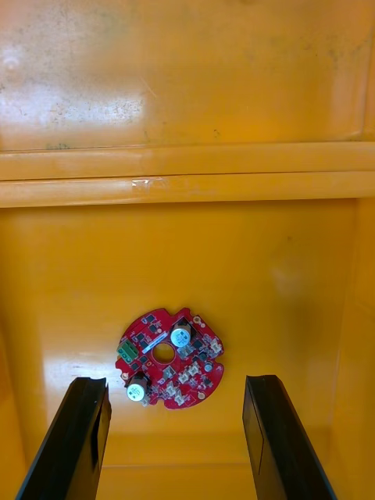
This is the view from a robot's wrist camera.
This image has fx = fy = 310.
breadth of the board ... 3.6 in
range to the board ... 10.4 in
